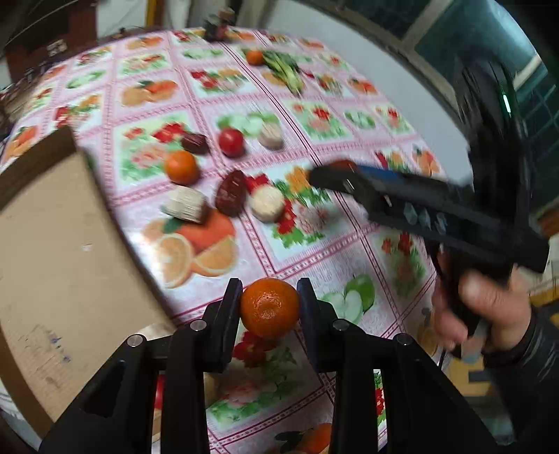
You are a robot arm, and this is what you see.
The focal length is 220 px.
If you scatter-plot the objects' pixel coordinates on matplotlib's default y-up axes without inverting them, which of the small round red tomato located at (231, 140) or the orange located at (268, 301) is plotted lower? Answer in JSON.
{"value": "the small round red tomato"}
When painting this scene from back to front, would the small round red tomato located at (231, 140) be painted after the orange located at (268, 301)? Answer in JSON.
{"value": "no"}
